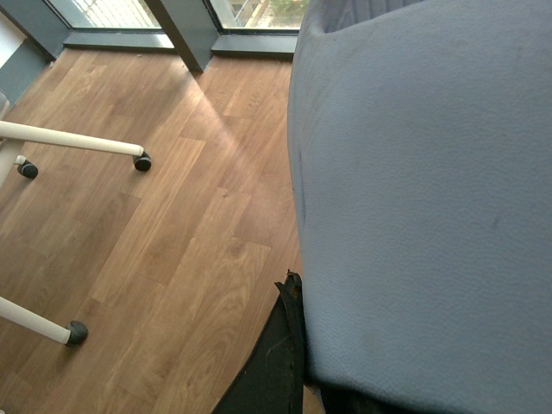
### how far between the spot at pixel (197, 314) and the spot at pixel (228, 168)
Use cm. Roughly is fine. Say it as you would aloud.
thirty-eight centimetres

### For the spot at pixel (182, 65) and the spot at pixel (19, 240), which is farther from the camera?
the spot at pixel (182, 65)

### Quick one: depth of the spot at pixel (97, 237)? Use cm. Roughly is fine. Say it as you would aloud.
ninety-three centimetres

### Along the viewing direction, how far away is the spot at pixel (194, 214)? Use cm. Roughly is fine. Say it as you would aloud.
eighty-seven centimetres

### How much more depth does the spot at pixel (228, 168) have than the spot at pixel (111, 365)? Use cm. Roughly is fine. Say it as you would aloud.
seventeen centimetres

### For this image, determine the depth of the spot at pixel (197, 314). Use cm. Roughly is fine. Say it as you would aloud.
seventy-four centimetres

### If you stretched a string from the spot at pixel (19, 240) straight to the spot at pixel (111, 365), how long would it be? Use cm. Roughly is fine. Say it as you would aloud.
fifty-four centimetres

